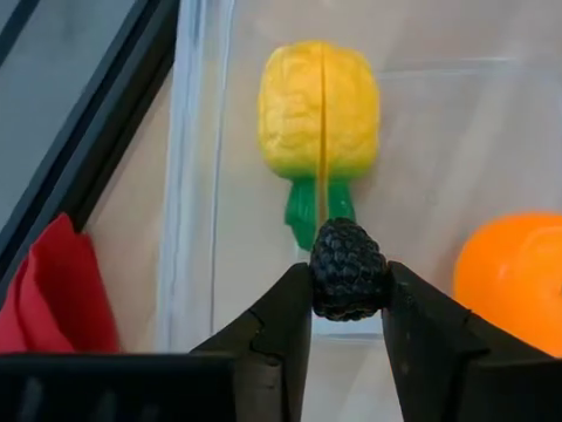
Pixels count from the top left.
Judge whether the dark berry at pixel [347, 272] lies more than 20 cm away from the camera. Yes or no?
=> no
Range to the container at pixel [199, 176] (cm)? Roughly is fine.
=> That's 18 cm.
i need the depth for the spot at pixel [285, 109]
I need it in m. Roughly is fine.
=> Approximately 0.13 m.
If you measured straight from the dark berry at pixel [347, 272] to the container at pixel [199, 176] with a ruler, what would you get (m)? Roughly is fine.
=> That's roughly 0.11 m.
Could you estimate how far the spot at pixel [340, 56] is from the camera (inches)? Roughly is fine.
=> Approximately 5 in.
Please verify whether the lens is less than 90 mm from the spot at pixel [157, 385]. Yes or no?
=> yes
